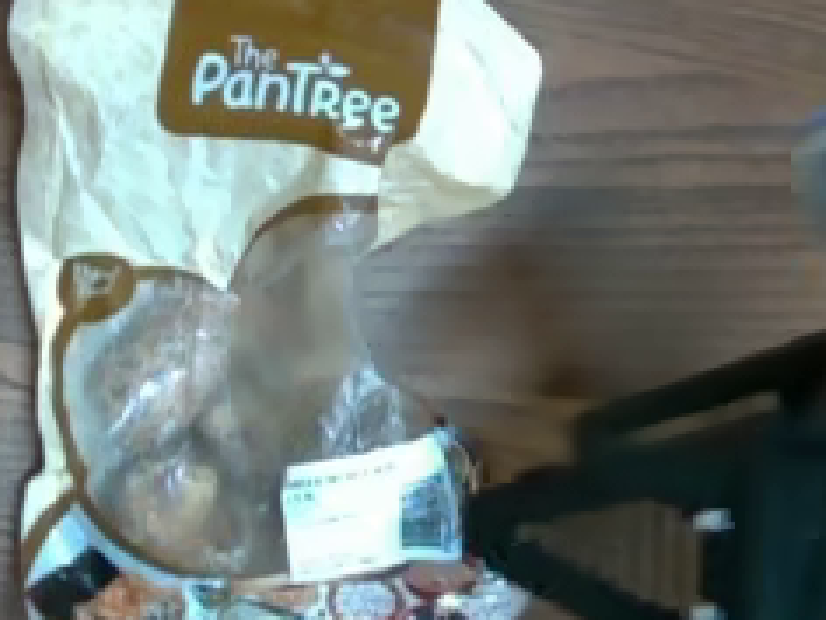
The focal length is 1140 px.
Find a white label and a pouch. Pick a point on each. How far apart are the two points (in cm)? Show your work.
White label: pixel (358, 506), depth ≈ 30.7 cm
Pouch: pixel (257, 271), depth ≈ 31.5 cm
Difference in the image plane ≈ 7.0 cm
Depth difference = 31.5 - 30.7 = 0.8 cm
Distance = √(difference in the image plane² + depth difference²) = √(7.0² + 0.8²) = 7.0 cm
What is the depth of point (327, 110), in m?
0.292
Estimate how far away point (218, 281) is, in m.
0.317
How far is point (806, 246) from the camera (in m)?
0.406
